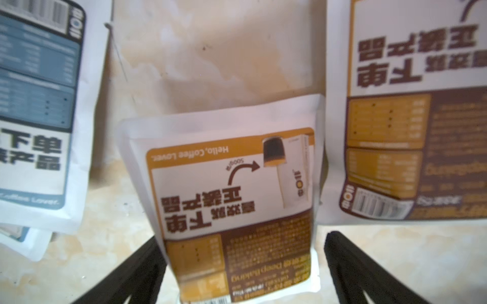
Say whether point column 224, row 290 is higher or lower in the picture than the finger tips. lower
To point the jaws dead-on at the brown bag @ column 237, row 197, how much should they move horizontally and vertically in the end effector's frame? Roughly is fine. 4 millimeters to the left and 36 millimeters up
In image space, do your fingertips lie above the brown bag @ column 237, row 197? no
